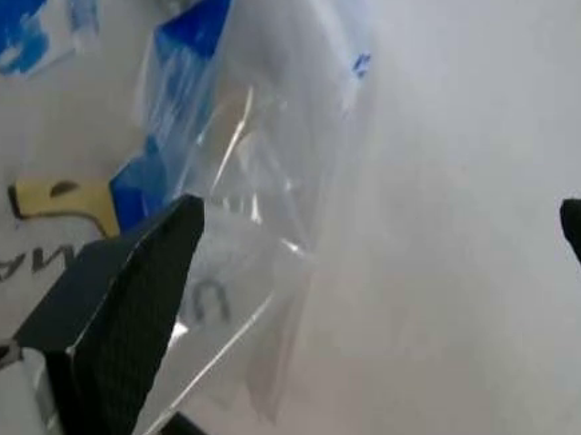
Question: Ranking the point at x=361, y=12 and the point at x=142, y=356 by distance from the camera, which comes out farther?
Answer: The point at x=361, y=12.

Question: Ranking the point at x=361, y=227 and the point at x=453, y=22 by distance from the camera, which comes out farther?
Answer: The point at x=361, y=227.

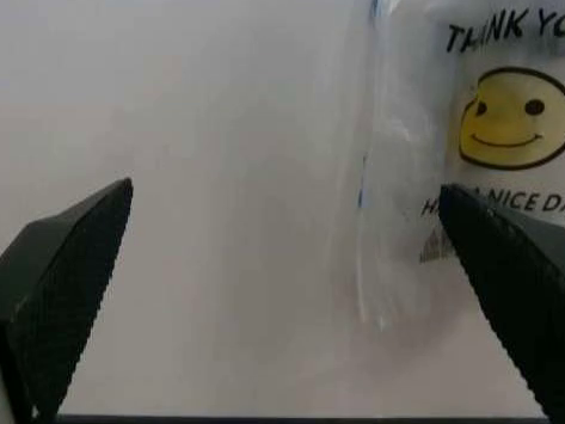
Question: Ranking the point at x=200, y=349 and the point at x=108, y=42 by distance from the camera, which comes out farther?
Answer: The point at x=200, y=349.

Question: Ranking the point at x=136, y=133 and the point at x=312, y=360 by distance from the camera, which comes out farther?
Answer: The point at x=312, y=360.

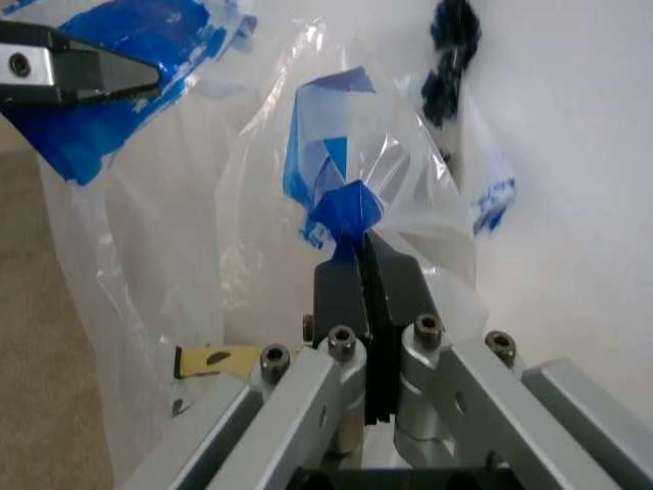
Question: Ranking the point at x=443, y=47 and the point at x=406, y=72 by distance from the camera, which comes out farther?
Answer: The point at x=406, y=72.

